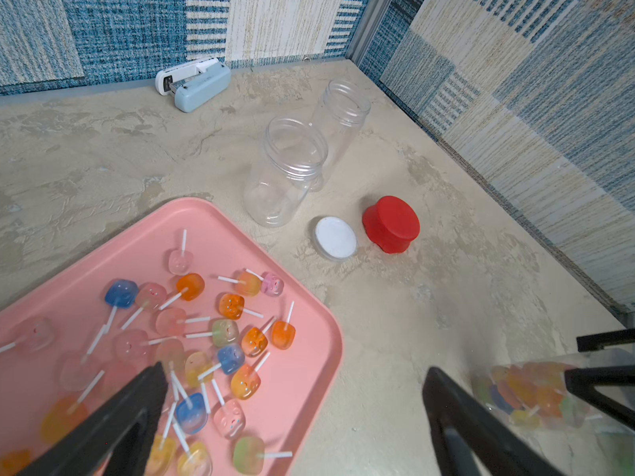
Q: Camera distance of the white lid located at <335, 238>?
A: 32 centimeters
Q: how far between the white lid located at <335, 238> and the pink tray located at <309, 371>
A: 14 centimeters
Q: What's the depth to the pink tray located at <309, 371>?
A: 24 centimeters
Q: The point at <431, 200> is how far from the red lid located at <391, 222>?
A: 15 centimeters
